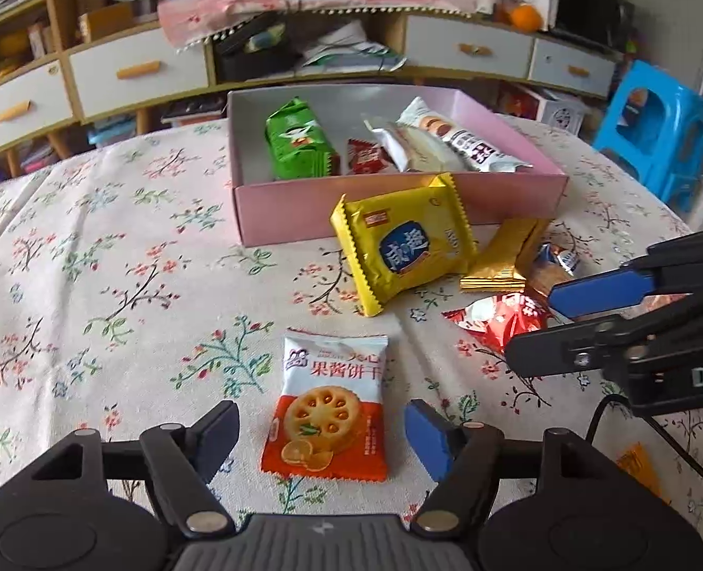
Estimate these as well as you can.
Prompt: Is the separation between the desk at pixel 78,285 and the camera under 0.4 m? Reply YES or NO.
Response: YES.

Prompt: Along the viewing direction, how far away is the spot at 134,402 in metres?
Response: ~0.163 m.

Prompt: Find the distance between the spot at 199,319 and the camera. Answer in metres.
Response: ~0.200 m.

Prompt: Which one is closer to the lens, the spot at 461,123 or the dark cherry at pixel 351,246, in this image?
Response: I'd need a view that shows the dark cherry, and this one doesn't.

